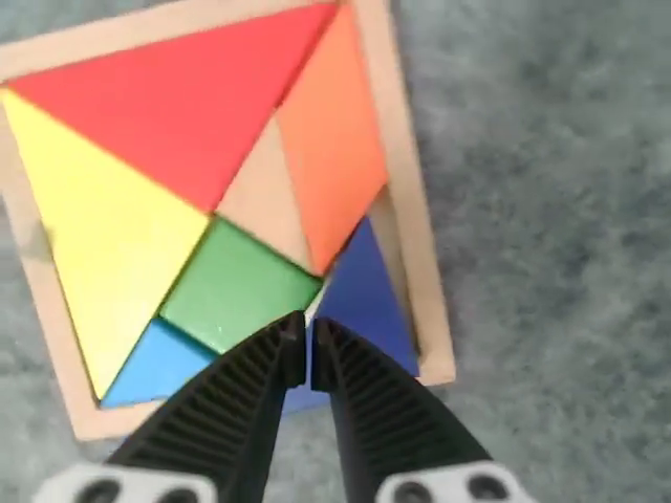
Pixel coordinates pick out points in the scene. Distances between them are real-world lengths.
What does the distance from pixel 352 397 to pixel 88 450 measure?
0.370 feet

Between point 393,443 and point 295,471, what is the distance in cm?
8.3

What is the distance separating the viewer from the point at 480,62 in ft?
0.437

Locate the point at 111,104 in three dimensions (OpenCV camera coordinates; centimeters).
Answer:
(-6.5, -4.1, 13.2)

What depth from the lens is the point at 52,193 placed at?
0.448 ft

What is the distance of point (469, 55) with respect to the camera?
13.3 centimetres

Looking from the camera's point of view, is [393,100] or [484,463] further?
[393,100]

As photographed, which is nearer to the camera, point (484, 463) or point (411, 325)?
point (484, 463)

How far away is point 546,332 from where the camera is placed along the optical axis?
0.143 meters

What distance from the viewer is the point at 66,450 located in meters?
0.159

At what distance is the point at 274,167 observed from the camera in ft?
0.438

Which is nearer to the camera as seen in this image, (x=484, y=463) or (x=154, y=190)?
(x=484, y=463)

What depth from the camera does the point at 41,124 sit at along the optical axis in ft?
0.440

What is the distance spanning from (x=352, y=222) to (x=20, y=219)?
98 millimetres

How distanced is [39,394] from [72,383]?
21 mm

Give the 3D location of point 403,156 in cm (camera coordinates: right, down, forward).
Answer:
(1.6, -2.7, 13.1)

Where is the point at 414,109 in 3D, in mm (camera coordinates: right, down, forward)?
(20, -41, 136)

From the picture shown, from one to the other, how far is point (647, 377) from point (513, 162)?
7.6 centimetres

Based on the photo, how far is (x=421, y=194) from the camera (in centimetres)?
13.3

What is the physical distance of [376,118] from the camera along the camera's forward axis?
13.0cm

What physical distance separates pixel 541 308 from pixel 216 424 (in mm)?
100
